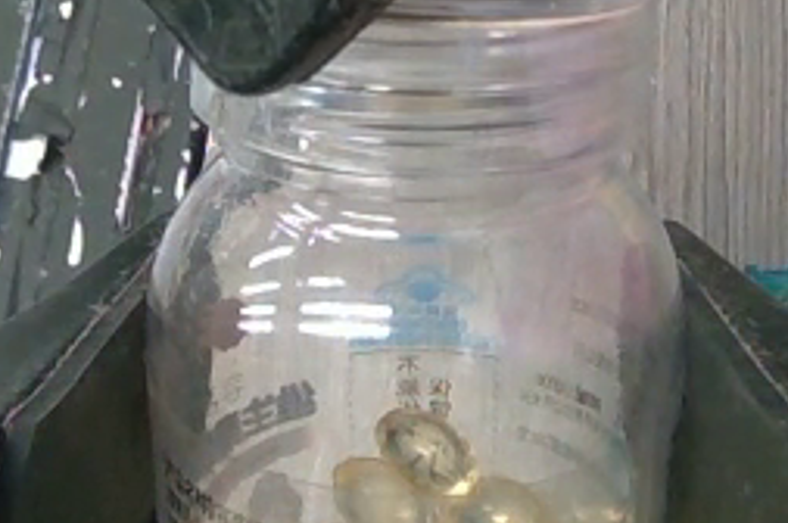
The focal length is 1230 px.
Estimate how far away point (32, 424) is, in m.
0.09
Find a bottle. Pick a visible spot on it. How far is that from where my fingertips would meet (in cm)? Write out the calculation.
Where the fingertips would meet: pixel (417, 245), depth ~ 14.9 cm
Bottle: pixel (412, 334), depth ~ 9.7 cm
Forward = object depth - fingertip depth = 9.7 - 14.9 = -5.2 cm
Right of the fingertips ~ 0.0 cm
Down from the fingertips ~ 0.1 cm
Total distance = sqrt(forward**2 + right**2 + down**2) = sqrt((-5.2)**2 + 0.0**2 + 0.1**2) = 5.2 cm
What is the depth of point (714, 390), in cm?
10.3
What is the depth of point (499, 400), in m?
0.10
